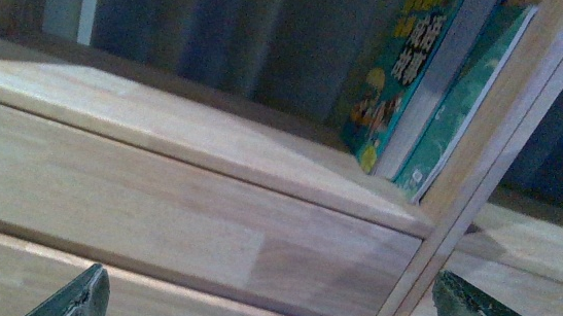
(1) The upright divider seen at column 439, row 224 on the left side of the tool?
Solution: No
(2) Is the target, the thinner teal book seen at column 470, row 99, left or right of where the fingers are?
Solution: right
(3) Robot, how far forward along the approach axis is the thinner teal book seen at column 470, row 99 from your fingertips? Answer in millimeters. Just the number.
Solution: 342
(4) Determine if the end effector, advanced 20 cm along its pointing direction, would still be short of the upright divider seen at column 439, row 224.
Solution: Yes
